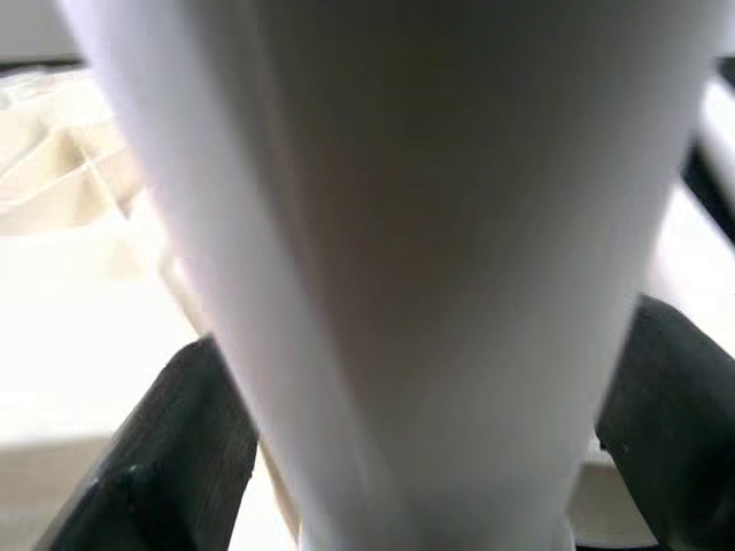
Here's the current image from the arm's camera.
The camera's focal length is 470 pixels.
<question>Depth comparison between the leg at 403,264 and the spot at 239,426: which is farther?</question>
<answer>spot at 239,426</answer>
<question>Depth to the spot at 686,517, please. In cm, please. Just the number.</question>
<answer>6.2</answer>
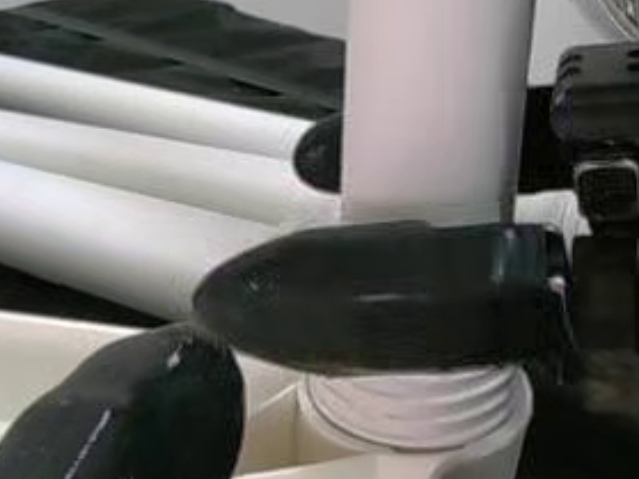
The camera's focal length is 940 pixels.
<question>Depth to the corner socket at 415,422, please. In cm, please. Just the number.</question>
<answer>18.1</answer>
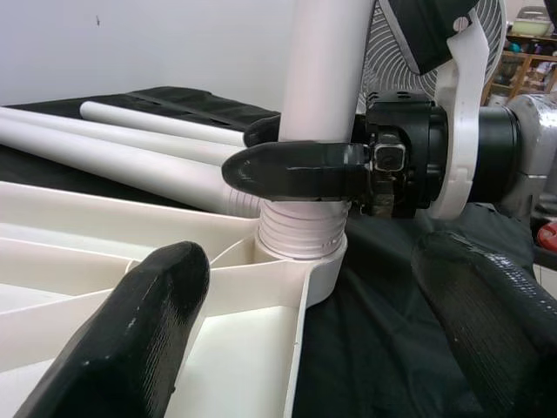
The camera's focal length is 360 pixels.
<question>Depth to the corner socket at 317,275, please. In cm, please. Just the number.</question>
<answer>19.3</answer>
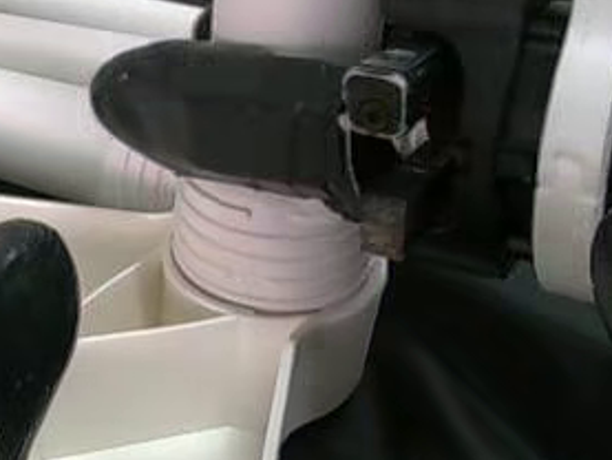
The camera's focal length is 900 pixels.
<question>Depth to the spot at 610,262, please. In cm, please. Just the number.</question>
<answer>10.0</answer>
